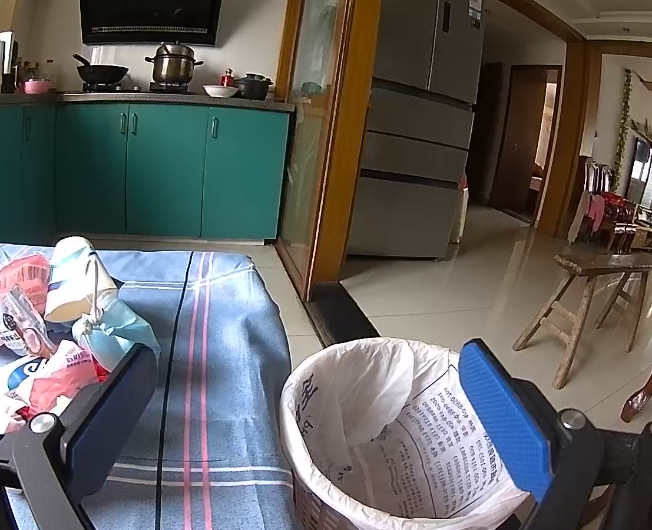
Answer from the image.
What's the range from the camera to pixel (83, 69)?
141.3 centimetres
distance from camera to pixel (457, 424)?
42.6 centimetres
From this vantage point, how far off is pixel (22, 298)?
24.4 centimetres
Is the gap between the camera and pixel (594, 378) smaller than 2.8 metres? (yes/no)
yes
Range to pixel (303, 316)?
142.1 centimetres
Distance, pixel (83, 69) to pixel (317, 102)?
130.7 centimetres
